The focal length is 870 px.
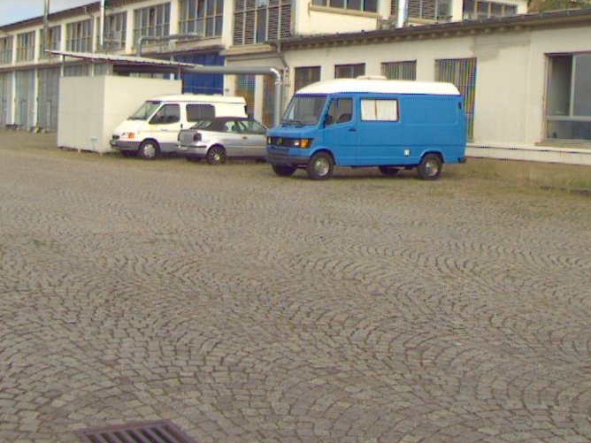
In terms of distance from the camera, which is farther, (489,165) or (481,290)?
(489,165)

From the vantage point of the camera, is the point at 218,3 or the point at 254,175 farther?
the point at 218,3

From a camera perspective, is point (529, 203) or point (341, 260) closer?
point (341, 260)

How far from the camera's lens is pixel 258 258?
923 cm

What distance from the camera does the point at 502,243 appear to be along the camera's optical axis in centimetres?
1128

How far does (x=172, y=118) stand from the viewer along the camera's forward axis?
92.2ft

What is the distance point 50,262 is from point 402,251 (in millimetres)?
3989

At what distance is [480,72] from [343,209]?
41.8 ft

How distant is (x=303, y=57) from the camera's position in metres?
31.6

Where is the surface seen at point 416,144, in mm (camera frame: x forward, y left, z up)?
(22562, -2996, 1891)

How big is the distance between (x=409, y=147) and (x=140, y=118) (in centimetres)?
945

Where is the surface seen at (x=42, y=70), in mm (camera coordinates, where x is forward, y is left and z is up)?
(55555, 16687, 9540)

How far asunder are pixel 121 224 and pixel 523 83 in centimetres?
1571

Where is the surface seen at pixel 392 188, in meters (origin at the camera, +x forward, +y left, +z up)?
(17.26, -1.84, 0.62)

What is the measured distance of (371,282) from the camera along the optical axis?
334 inches

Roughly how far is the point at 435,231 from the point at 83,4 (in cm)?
4082

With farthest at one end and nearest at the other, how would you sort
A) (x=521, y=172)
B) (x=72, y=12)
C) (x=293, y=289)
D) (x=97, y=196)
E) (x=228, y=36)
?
(x=72, y=12)
(x=228, y=36)
(x=521, y=172)
(x=97, y=196)
(x=293, y=289)

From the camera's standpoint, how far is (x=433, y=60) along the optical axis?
2654 cm

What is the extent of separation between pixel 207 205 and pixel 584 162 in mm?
12631

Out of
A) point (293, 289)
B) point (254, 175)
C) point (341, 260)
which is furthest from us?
point (254, 175)

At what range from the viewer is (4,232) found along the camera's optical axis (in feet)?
31.9

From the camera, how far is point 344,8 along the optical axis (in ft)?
111

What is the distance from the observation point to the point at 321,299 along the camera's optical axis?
7647 mm
